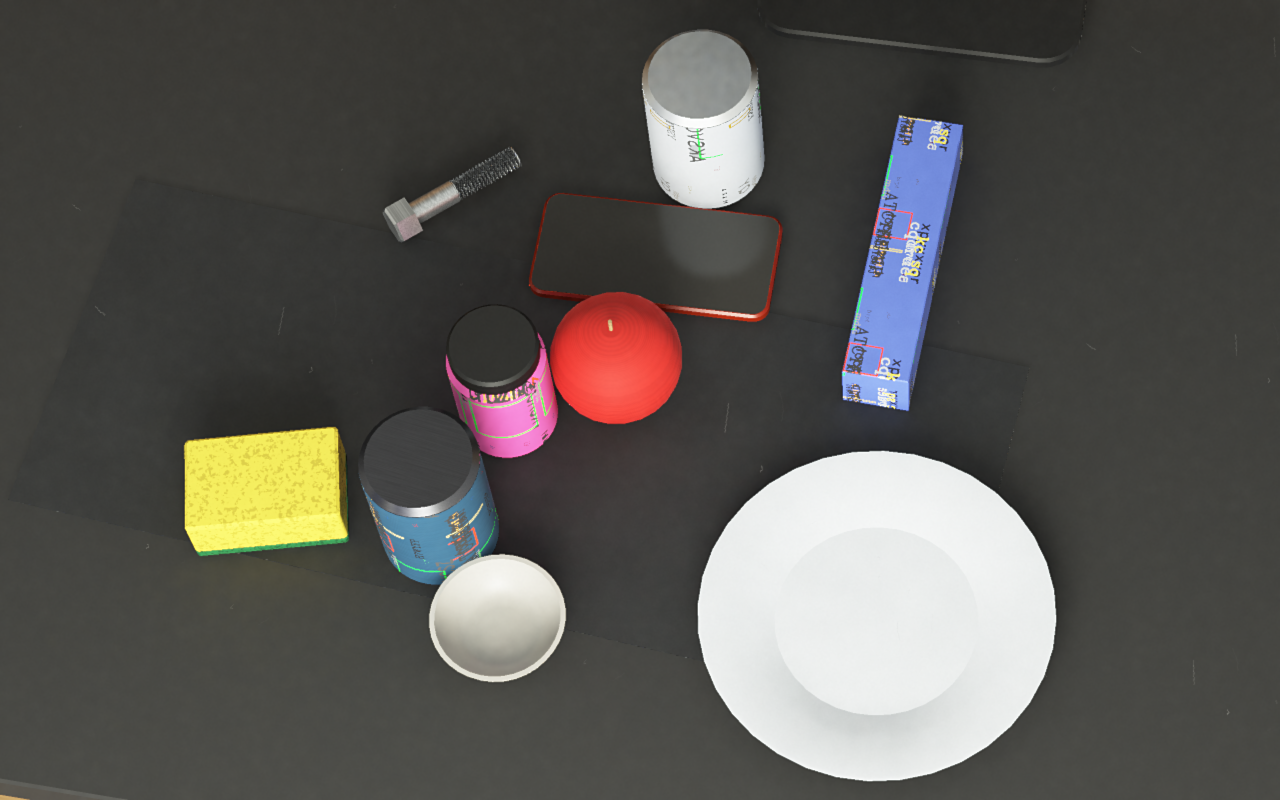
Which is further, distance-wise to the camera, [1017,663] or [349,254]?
[349,254]

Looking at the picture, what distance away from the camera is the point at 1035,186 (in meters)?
2.11

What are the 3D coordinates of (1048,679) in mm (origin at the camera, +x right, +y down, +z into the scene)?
(249, 170, 1956)

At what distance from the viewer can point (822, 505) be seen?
79.01 inches

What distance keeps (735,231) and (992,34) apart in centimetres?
22.6

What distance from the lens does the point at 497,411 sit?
1.99 meters

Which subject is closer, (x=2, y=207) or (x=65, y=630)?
(x=65, y=630)

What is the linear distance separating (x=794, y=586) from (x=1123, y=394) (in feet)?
0.81

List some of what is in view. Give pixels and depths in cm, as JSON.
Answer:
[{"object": "jar", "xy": [501, 380], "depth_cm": 196.0}, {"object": "can", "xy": [428, 493], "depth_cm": 192.0}]

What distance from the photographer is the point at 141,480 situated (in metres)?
2.06

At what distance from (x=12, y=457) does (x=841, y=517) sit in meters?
0.54

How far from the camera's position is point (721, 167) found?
2.07 meters

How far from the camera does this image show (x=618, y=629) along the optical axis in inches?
78.39

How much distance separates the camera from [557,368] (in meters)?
2.01

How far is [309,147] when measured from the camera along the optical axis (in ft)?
7.11

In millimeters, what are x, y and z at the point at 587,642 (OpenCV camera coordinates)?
(-33, 150, 1990)

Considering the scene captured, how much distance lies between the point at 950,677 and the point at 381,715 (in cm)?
35.0
